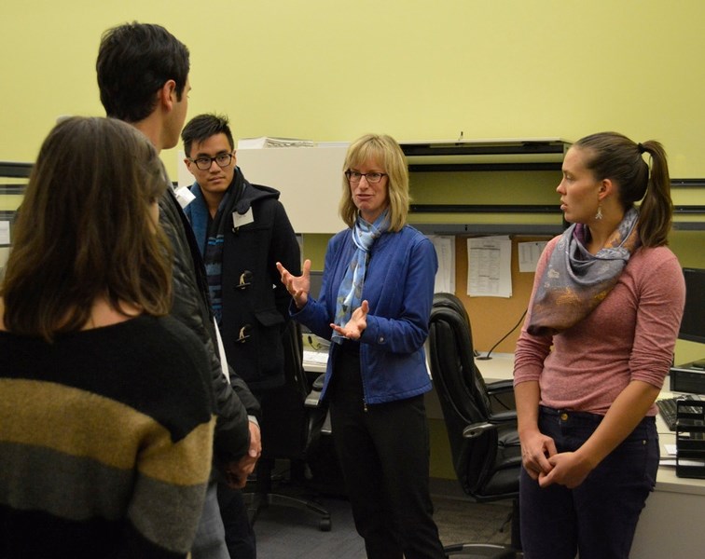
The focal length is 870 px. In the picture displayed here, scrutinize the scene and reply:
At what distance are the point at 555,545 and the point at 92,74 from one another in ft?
12.4

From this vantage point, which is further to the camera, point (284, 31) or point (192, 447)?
point (284, 31)

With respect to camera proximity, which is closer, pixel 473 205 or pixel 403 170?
pixel 403 170

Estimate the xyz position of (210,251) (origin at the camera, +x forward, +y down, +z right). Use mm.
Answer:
(2781, -91, -453)

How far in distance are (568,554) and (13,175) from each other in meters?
1.80

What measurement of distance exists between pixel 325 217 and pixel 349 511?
129 cm

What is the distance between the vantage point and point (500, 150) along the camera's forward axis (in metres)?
3.59

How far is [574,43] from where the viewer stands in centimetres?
370

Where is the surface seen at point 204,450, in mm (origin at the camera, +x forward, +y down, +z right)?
(1091, 214, -185)

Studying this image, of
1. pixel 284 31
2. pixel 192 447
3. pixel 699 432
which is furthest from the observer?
pixel 284 31

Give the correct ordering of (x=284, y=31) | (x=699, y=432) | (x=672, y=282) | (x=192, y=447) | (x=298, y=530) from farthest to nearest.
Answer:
(x=284, y=31) → (x=298, y=530) → (x=699, y=432) → (x=672, y=282) → (x=192, y=447)

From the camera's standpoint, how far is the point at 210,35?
14.3ft

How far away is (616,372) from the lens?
1822 millimetres

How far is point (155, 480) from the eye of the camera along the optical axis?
1052 mm

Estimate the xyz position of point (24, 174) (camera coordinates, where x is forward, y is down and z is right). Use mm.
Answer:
(2529, -304, -950)

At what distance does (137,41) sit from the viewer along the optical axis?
5.15 ft

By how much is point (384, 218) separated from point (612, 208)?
747mm

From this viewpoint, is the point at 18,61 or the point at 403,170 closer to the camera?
the point at 403,170

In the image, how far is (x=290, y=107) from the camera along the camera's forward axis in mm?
4230

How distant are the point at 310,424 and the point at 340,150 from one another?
117cm

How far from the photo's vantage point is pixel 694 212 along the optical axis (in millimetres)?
3531

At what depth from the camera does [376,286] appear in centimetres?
241

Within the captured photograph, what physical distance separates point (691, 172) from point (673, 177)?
0.07 m
